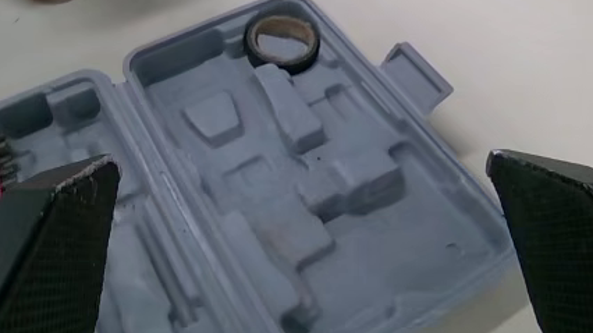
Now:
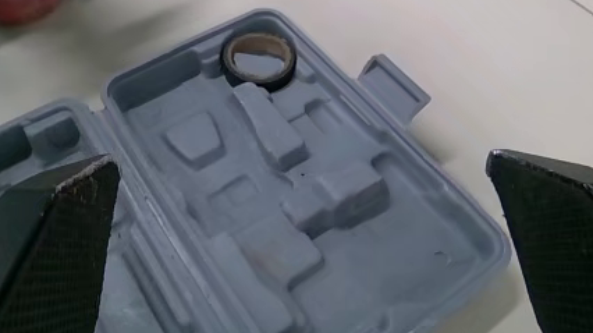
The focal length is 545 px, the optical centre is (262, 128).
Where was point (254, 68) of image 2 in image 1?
[276, 50]
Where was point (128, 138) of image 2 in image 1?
[148, 112]
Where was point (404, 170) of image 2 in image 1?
[422, 161]
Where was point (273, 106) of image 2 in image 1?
[294, 89]
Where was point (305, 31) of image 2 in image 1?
[331, 16]
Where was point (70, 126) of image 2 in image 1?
[91, 97]
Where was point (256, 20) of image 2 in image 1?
[282, 2]
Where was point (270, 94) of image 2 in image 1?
[292, 76]
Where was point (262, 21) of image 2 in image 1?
[287, 4]
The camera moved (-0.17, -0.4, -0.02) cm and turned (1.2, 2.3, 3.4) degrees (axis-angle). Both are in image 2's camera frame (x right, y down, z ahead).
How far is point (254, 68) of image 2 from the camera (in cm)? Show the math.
Same point in image 1: (276, 50)
Lens distortion: small
Without the rotation = (276, 50) rotated by (-1.2, -2.3, -3.4) degrees = (250, 62)
Disparity in y = 62 - 68 = -6 px, too small to triangulate
Depth by eye ≈ 32.1 cm
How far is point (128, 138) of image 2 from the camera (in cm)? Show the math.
Same point in image 1: (148, 112)
Lens distortion: small
Without the rotation = (148, 112) rotated by (-1.2, -2.3, -3.4) degrees = (125, 131)
Disparity in y = 131 - 138 = -7 px, too small to triangulate
Depth by eye ≈ 28.6 cm
